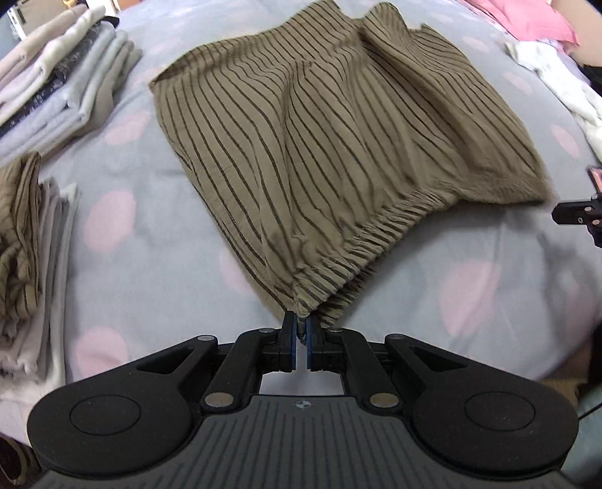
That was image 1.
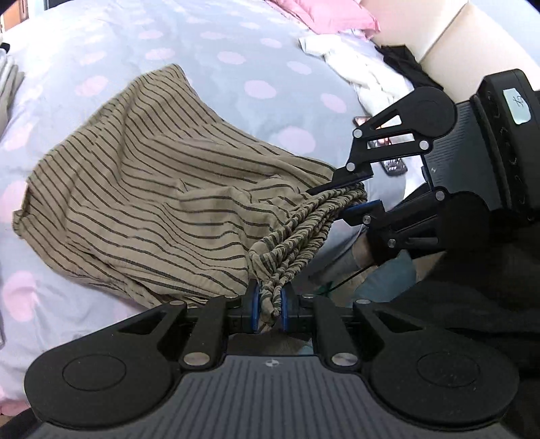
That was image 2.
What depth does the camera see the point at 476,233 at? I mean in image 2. 14.1 cm.
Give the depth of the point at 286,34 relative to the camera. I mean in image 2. 69.4 cm.
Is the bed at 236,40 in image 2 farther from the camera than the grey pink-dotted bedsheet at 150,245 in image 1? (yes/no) Yes.
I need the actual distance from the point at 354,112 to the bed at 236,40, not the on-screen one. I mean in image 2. 39.8 cm.
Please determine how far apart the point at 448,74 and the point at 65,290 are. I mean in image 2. 140.0 cm.
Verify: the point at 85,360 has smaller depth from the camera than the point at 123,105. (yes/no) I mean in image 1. Yes.
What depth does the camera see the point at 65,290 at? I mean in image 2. 22.1 cm.
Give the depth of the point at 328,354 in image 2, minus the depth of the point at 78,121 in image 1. -22.1 cm.
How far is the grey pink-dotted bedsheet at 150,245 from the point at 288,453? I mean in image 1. 24.4 cm.
